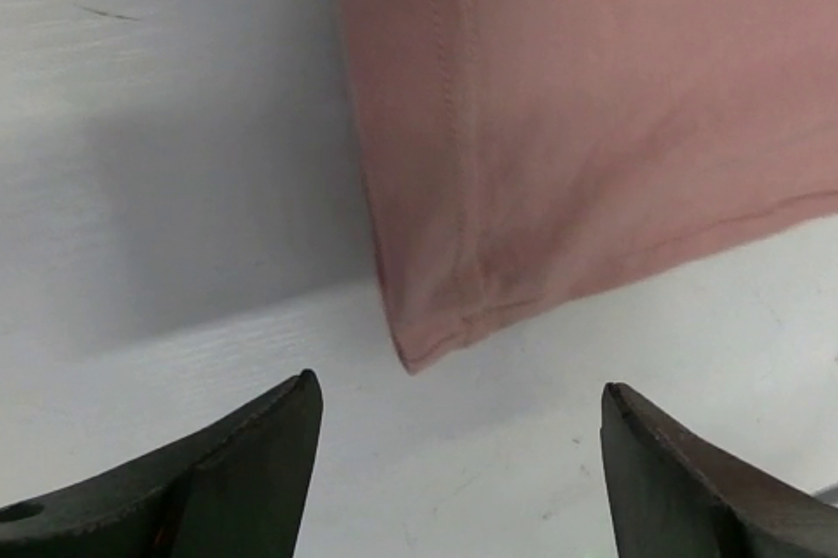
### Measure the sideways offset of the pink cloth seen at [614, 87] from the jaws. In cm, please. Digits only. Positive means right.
3.8

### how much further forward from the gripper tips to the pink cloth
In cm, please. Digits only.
7.6

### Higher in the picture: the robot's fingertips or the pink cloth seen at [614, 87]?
the pink cloth seen at [614, 87]

